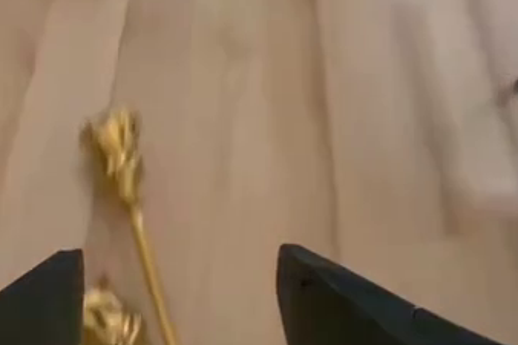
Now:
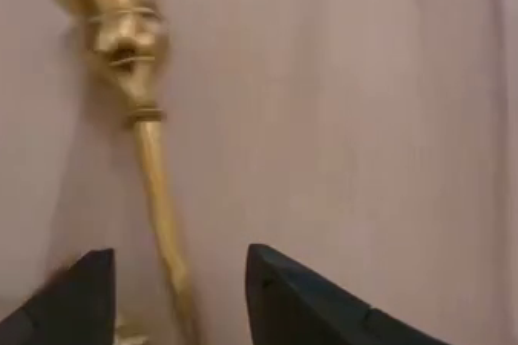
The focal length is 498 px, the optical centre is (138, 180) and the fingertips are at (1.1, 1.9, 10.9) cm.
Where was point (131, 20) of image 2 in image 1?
[124, 157]
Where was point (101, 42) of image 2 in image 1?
[110, 168]
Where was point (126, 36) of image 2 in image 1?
[122, 165]
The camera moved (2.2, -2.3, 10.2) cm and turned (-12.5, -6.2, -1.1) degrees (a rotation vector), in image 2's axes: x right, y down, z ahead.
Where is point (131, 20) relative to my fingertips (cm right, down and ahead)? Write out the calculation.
Match in image 1: (124, 157)
Lens distortion: small
With the camera's turn undone = (124, 157) rotated by (12.5, 6.2, 1.1) degrees = (180, 45)
Parallax in x = 180 − 131 = 49 px
Pixels from centre = 180 − 138 = 42 px
Depth = (focal length × move right − pixels from centre × move ahead) / parallax = (498 × 2.2 − 42 × 10.2) / 49 = (1095.6 − 428.4) / 49 = 667.2 / 49 = 13.6 cm
Right of the camera = (x − centre x) × depth / focal length = (131 − 138) × 13.6 / 498 = -0.2 cm
Down from the camera = (y − centre y) × depth / focal length = (20 − 180) × 13.6 / 498 = -4.4 cm
Offset = (right, down, depth) − fingertips = (-0.2, -4.4, 13.6) − (1.1, 1.9, 10.9) = (-1.3, -6.3, 2.7) cm
Would the fingertips close on that exact spot? no
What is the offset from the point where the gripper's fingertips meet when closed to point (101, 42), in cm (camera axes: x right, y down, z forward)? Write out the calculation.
Match in image 1: (110, 168)
Lens distortion: small
With the camera's turn undone = (110, 168) rotated by (12.5, 6.2, 1.1) degrees = (165, 57)
Parallax in x = 165 − 101 = 64 px
Pixels from centre = 165 − 138 = 27 px
Depth = (focal length × move right − pixels from centre × move ahead) / parallax = (498 × 2.2 − 27 × 10.2) / 64 = (1095.6 − 275.4) / 64 = 820.2 / 64 = 12.8 cm
Right of the camera = (x − centre x) × depth / focal length = (101 − 138) × 12.8 / 498 = -1.0 cm
Down from the camera = (y − centre y) × depth / focal length = (42 − 180) × 12.8 / 498 = -3.5 cm
Offset = (right, down, depth) − fingertips = (-1.0, -3.5, 12.8) − (1.1, 1.9, 10.9) = (-2.1, -5.4, 1.9) cm
Would the fingertips close on that exact spot? no
